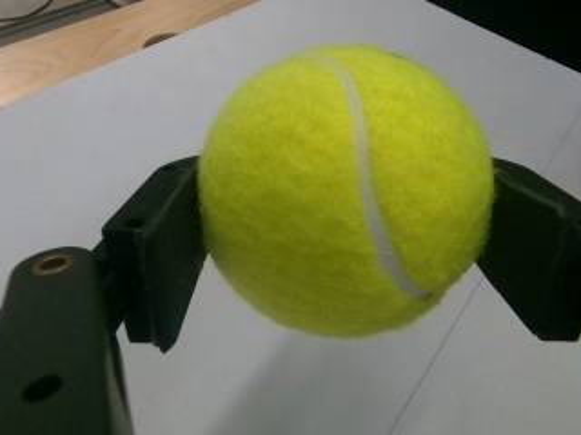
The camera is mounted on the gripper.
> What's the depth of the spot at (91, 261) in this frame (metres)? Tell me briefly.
Looking through the camera, the spot at (91, 261) is about 0.072 metres away.
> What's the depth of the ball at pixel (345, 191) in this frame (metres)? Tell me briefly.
Looking through the camera, the ball at pixel (345, 191) is about 0.058 metres away.
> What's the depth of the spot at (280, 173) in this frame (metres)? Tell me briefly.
Looking through the camera, the spot at (280, 173) is about 0.060 metres away.
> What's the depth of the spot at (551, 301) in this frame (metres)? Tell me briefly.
Looking through the camera, the spot at (551, 301) is about 0.073 metres away.
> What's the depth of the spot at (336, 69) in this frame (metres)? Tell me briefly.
Looking through the camera, the spot at (336, 69) is about 0.064 metres away.
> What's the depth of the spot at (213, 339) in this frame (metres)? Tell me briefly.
Looking through the camera, the spot at (213, 339) is about 0.184 metres away.
